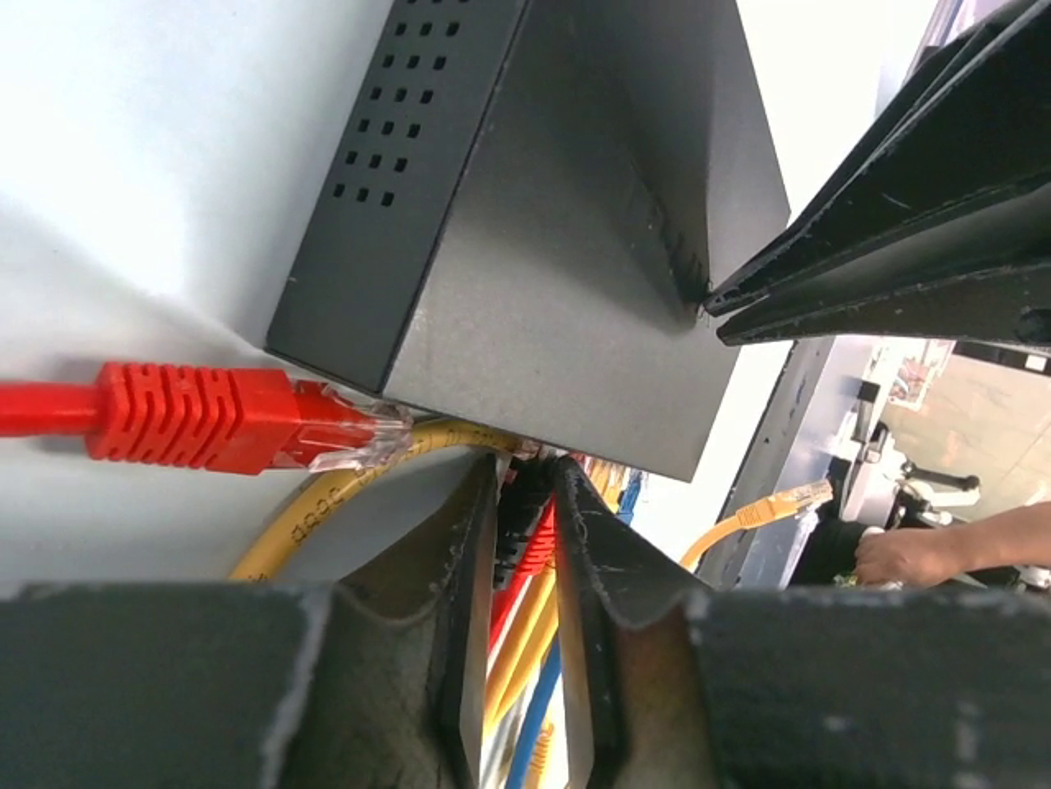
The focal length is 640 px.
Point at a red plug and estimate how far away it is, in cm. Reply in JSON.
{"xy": [166, 415], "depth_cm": 8.4}
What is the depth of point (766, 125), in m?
0.17
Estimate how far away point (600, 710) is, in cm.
5.7
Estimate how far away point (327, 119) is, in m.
0.10
